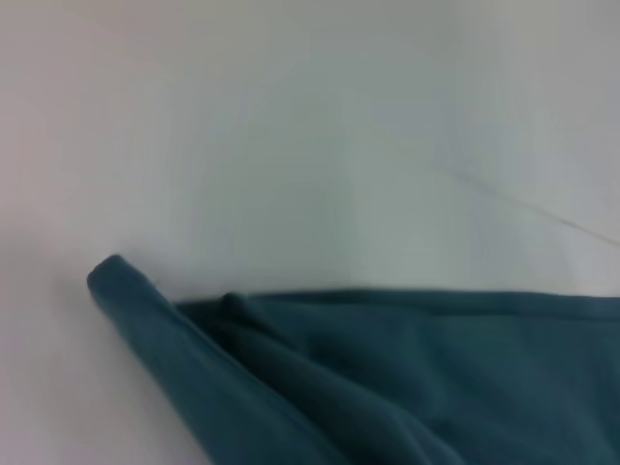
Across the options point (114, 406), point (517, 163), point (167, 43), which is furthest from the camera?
point (517, 163)

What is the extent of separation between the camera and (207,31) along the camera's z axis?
0.348m

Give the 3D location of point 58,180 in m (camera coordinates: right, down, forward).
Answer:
(-0.105, -0.024, 0.256)

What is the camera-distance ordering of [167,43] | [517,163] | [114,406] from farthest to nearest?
[517,163] → [167,43] → [114,406]

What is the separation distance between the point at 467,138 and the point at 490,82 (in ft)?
0.314

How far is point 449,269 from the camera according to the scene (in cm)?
39.3

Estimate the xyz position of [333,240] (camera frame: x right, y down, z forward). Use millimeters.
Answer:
(17, 3, 340)

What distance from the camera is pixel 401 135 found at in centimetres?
42.5

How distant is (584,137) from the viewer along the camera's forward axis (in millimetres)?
626

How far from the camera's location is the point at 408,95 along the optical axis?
0.452m

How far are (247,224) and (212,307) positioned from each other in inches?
2.06

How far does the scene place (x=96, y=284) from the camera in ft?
0.802

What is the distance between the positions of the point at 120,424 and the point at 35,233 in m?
0.084

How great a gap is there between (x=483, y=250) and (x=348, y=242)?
131 millimetres

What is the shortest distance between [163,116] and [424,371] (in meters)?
0.200

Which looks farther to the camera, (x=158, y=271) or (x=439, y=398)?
(x=439, y=398)

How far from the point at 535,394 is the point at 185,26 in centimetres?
31.4

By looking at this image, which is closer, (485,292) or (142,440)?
(142,440)

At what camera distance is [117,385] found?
0.235m

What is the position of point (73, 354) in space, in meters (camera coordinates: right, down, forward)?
(-0.089, 0.046, 0.230)

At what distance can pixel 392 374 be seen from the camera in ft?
1.049

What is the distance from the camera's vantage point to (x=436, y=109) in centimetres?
46.8

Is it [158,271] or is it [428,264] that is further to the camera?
[428,264]
